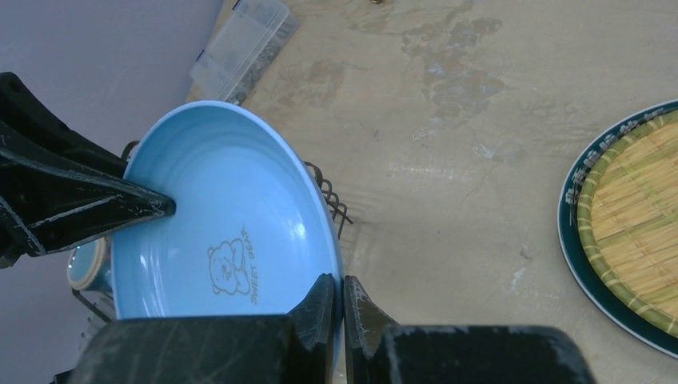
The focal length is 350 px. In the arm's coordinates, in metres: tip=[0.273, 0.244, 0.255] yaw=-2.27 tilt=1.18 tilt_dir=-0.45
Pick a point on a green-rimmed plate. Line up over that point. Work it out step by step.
Green-rimmed plate: pixel (660, 340)
Where the gripper would land: (471, 309)
Error right in the picture ≈ 0.132 m
Error up in the picture ≈ -0.028 m
Picture right, in the arm's axes = (cos(yaw), sin(yaw)) = (cos(-2.27), sin(-2.27)) = (-0.644, -0.765)
Picture up, in the arm's axes = (-sin(yaw), cos(yaw)) = (0.765, -0.644)
Move = error right × picture right + error up × picture up = 0.132 × (-0.644, -0.765) + (-0.028) × (0.765, -0.644) = (-0.106, -0.083) m
New position = tip + move = (0.273, 0.244) + (-0.106, -0.083) = (0.167, 0.161) m
Distance to move = √((-0.106)² + (-0.083)²) = 0.135 m
Already lined up (within 0.02 m)? 0.135 ≥ 0.02, so no
